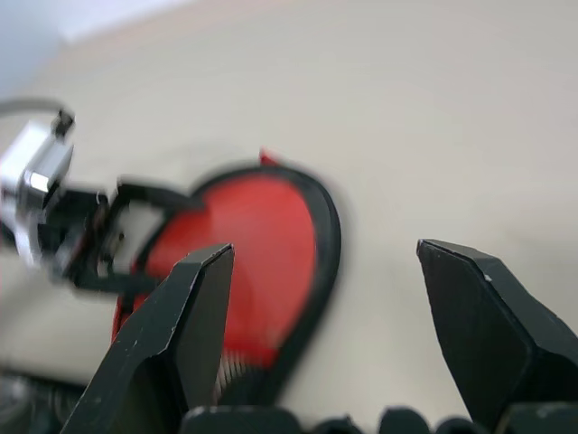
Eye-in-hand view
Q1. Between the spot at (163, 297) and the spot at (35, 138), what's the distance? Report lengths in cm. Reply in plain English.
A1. A straight line from the spot at (163, 297) to the spot at (35, 138) would be 20.6 centimetres long.

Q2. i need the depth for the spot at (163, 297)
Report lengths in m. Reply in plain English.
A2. From where the picture was taken, the spot at (163, 297) is about 0.070 metres away.

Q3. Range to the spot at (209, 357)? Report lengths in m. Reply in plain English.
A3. From the viewpoint of this photo, the spot at (209, 357) is 0.075 metres away.

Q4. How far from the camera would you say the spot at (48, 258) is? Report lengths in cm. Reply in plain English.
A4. The distance from the camera to the spot at (48, 258) is 25.5 centimetres.

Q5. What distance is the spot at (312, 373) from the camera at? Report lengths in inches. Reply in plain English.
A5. Looking through the camera, the spot at (312, 373) is about 8.5 inches away.

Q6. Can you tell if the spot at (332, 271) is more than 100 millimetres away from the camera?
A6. yes

